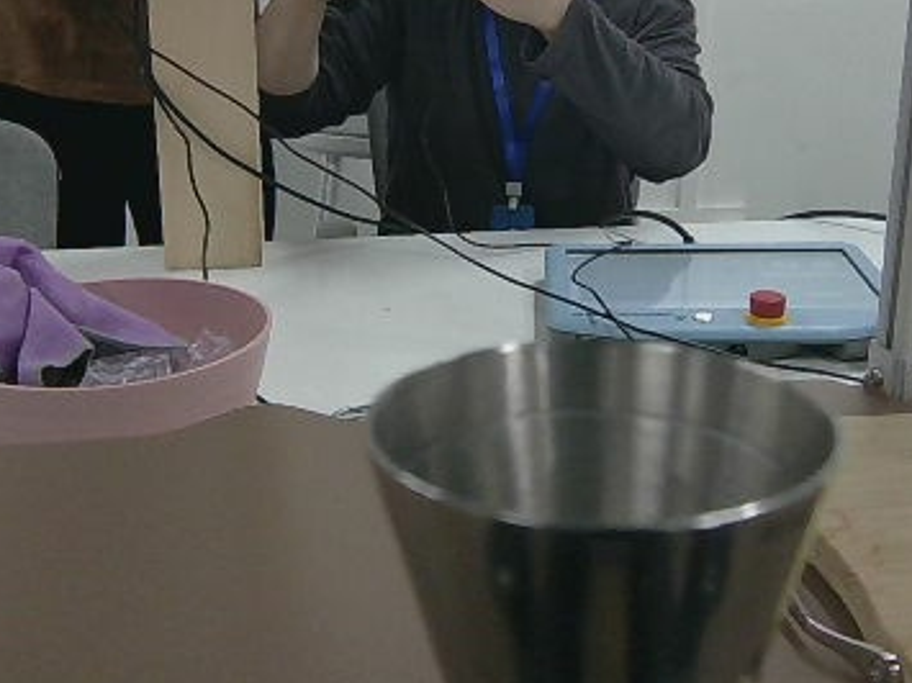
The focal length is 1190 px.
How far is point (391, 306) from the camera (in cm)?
107.6
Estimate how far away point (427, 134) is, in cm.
145.8
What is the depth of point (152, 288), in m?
0.83
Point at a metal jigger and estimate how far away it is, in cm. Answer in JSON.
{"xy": [599, 501], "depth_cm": 16.0}
